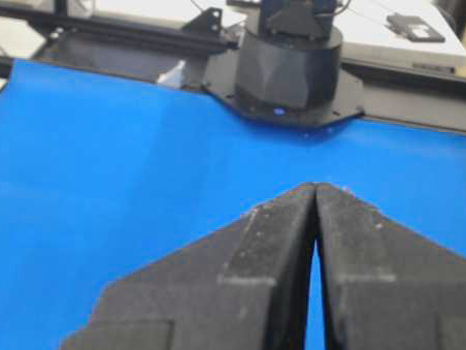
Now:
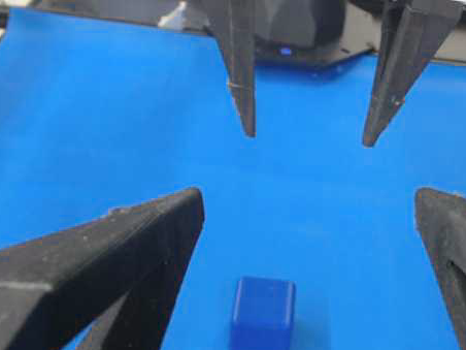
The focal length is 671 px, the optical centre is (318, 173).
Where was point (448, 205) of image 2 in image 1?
moved
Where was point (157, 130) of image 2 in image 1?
[151, 182]
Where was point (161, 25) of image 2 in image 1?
[160, 81]
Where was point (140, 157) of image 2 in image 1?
[134, 207]
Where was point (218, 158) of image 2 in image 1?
[209, 211]
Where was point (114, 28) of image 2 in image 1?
[114, 83]
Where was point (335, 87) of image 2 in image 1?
[325, 148]
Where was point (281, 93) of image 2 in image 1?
[273, 151]
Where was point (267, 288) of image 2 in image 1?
hidden
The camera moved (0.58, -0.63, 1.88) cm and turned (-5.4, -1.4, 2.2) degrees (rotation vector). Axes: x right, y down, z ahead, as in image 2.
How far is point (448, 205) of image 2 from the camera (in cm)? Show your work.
Match in image 1: it moved, so can't triangulate
Depth by eye ≈ 14.1 cm
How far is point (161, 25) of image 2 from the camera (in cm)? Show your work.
Match in image 1: (160, 81)
Lens distortion: small
Without the rotation = (160, 81) rotated by (5.4, 1.4, -2.2) degrees = (170, 22)
Disparity in x = 170 − 161 = 9 px, too small to triangulate
Depth by eye ≈ 77.7 cm
